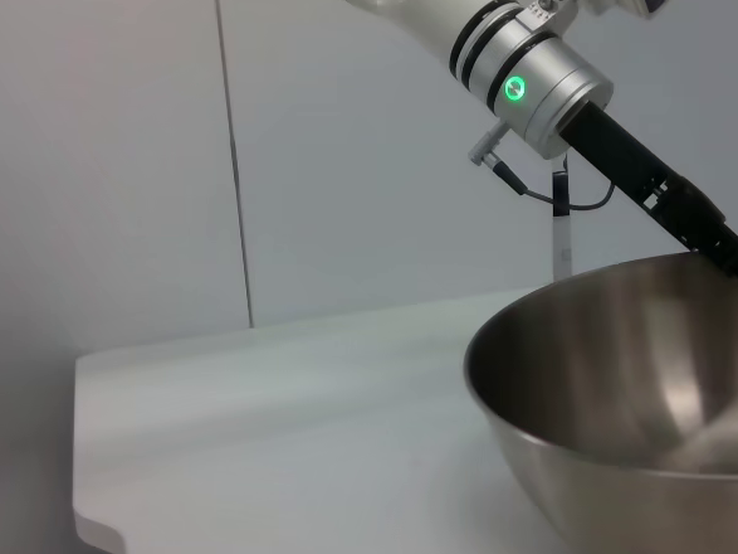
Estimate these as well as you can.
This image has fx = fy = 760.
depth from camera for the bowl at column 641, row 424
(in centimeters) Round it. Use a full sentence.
The distance from the camera to the bowl at column 641, row 424 comes out to 44 centimeters.
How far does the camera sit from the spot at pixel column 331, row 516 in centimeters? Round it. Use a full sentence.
The spot at pixel column 331, row 516 appears at a camera distance of 40 centimeters.
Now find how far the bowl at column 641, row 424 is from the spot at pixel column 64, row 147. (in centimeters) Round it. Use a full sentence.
As the crow flies, the spot at pixel column 64, row 147 to the bowl at column 641, row 424 is 60 centimeters.
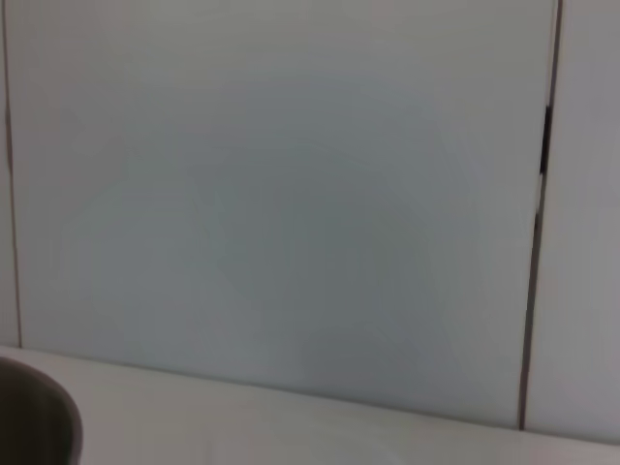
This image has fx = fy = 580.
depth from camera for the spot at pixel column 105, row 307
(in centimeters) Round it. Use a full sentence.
The distance from the camera to the spot at pixel column 105, row 307 comes out to 48 centimeters.
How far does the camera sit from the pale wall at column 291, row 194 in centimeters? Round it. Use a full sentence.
The pale wall at column 291, row 194 appears at a camera distance of 41 centimeters.
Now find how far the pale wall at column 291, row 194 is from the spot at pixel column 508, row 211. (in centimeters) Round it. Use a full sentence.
As the crow flies, the spot at pixel column 508, row 211 to the pale wall at column 291, row 194 is 15 centimeters.
